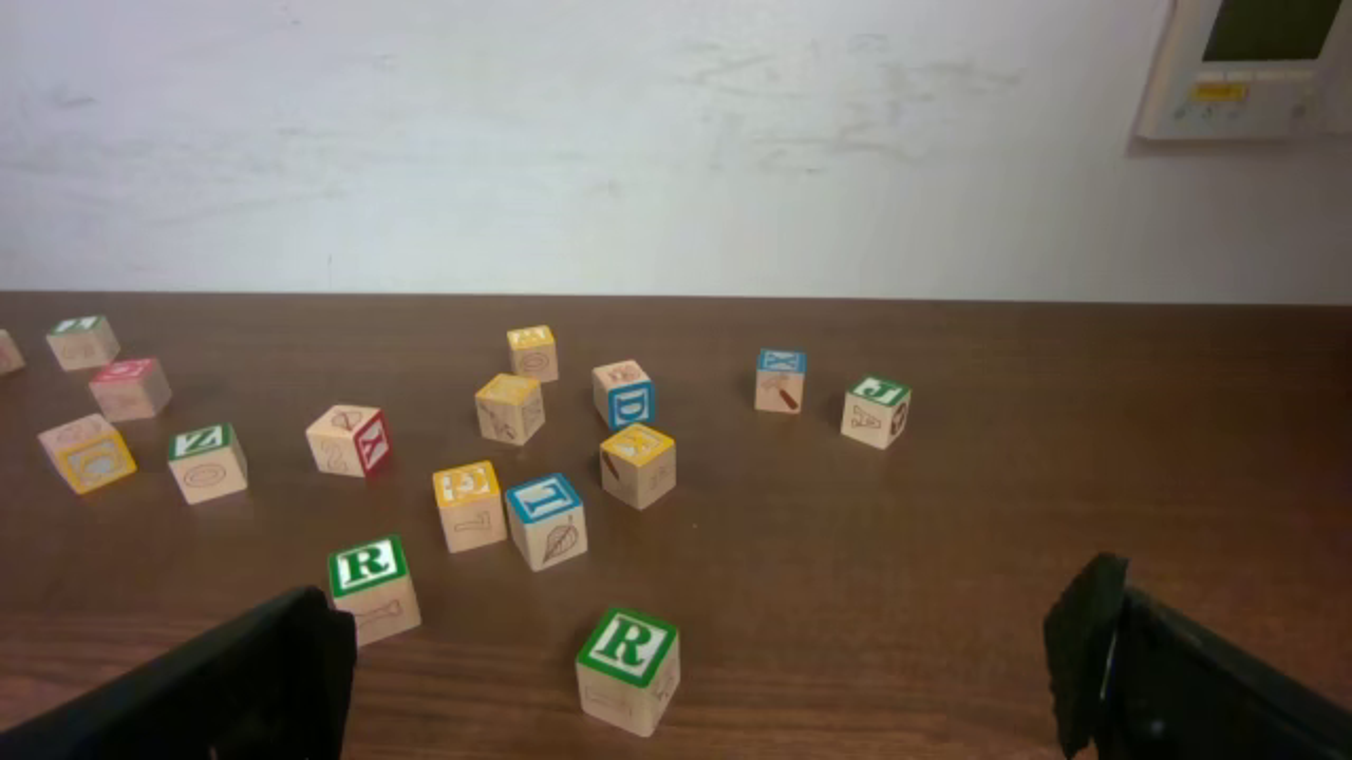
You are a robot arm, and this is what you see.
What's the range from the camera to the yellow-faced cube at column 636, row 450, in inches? 14.5 inches
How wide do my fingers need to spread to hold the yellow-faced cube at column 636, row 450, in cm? 4.1 centimeters
